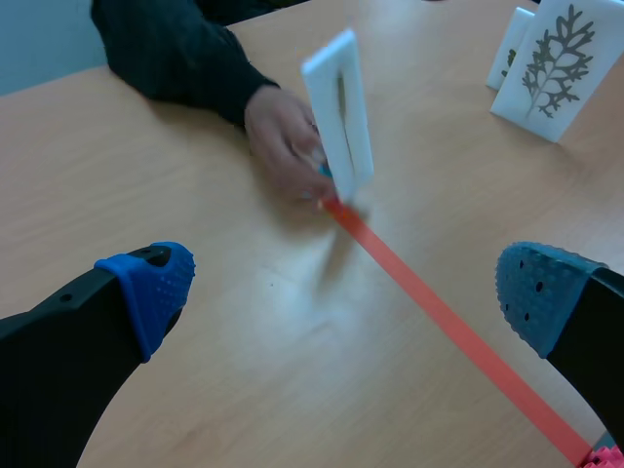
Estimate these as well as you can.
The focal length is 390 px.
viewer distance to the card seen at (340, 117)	0.307 m.
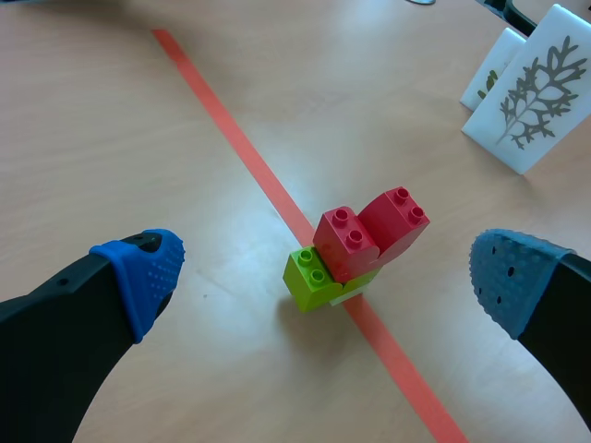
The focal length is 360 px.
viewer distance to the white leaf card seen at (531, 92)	0.363 m.
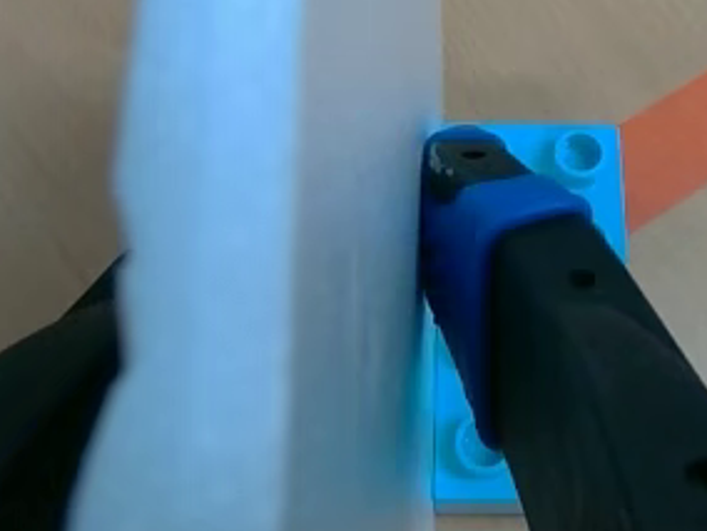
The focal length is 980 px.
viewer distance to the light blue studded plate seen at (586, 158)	0.190 m.
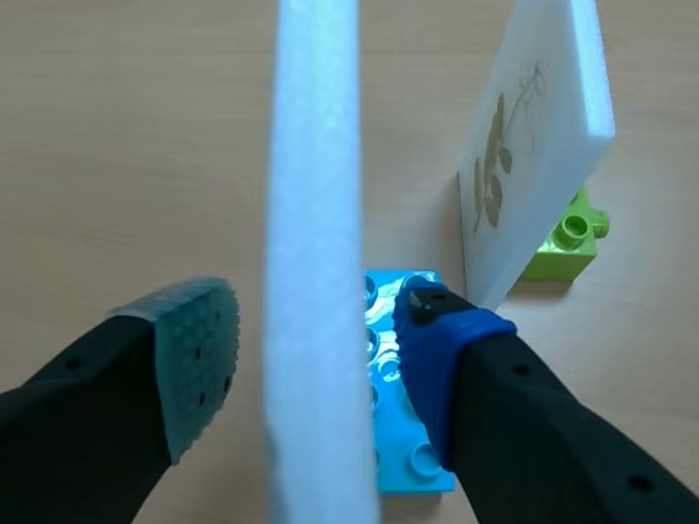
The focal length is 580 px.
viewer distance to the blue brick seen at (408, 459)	0.159 m.
